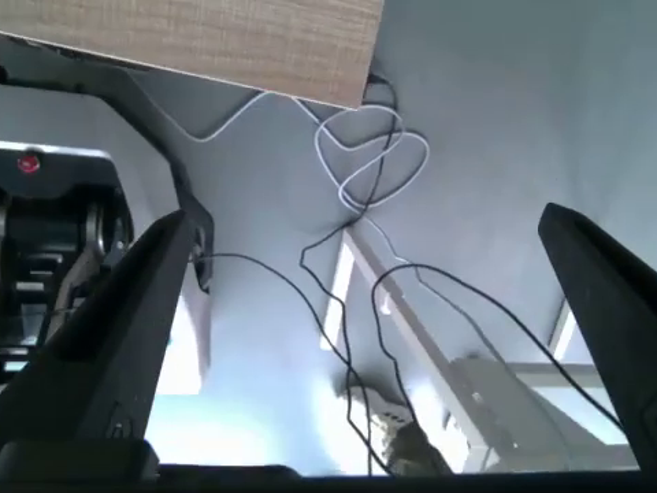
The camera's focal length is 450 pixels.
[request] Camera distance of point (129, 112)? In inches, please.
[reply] 37.1
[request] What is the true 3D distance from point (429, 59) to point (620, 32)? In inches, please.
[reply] 19.7
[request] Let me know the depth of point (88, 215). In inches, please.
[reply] 32.2
